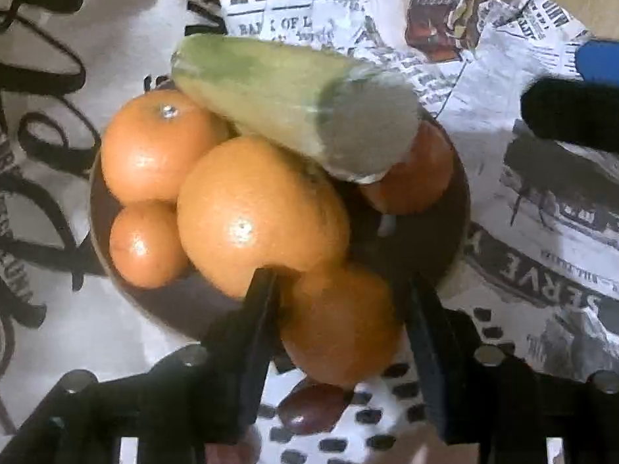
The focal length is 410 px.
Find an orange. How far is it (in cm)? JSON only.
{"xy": [257, 204], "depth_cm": 12.6}
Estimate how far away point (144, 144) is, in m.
0.156
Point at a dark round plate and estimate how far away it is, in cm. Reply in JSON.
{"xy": [425, 243], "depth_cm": 18.9}
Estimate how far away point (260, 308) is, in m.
0.099
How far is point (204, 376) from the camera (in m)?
0.072
